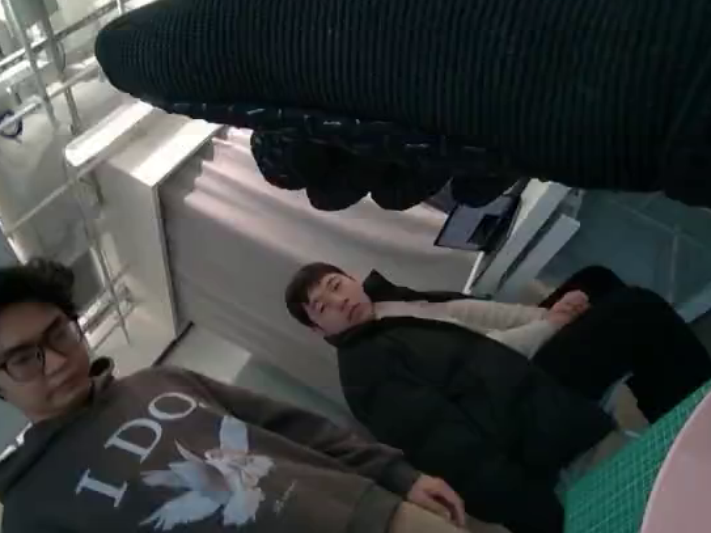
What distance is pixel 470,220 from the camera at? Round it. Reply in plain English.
In camera coordinates, pixel 470,220 has a depth of 1.8 m.
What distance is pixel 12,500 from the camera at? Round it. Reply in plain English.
In camera coordinates, pixel 12,500 has a depth of 0.7 m.
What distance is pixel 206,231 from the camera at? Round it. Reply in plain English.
In camera coordinates, pixel 206,231 has a depth of 3.6 m.
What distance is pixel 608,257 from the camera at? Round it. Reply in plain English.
In camera coordinates, pixel 608,257 has a depth of 2.0 m.
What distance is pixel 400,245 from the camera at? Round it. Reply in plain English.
In camera coordinates, pixel 400,245 has a depth of 3.5 m.
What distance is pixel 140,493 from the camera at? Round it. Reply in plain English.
In camera coordinates, pixel 140,493 has a depth of 0.7 m.
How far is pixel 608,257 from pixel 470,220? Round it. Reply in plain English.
Straight-line distance, pixel 608,257 to pixel 470,220: 0.6 m.
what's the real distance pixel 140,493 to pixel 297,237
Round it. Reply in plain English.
Pixel 297,237 lies at a distance from pixel 140,493 of about 2.8 m.
